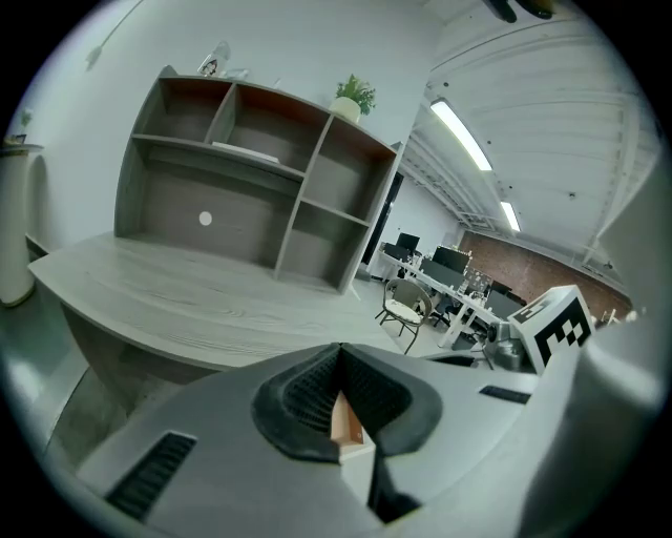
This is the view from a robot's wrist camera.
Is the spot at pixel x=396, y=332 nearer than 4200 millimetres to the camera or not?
Yes
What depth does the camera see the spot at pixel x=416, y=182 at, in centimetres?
That's 289.8 centimetres.
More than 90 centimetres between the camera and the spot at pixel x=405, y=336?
Yes
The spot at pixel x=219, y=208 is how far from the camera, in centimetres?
The depth is 43.5 centimetres.
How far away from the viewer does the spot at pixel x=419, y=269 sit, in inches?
92.3 inches or so.
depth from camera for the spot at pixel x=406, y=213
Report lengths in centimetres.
318.6 centimetres or so.
